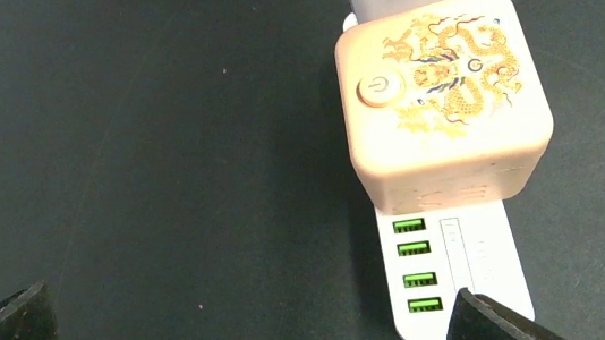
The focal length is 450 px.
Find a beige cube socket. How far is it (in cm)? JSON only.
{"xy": [449, 121], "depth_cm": 12.9}
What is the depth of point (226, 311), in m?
0.22
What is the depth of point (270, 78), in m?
0.26
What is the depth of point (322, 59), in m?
0.26
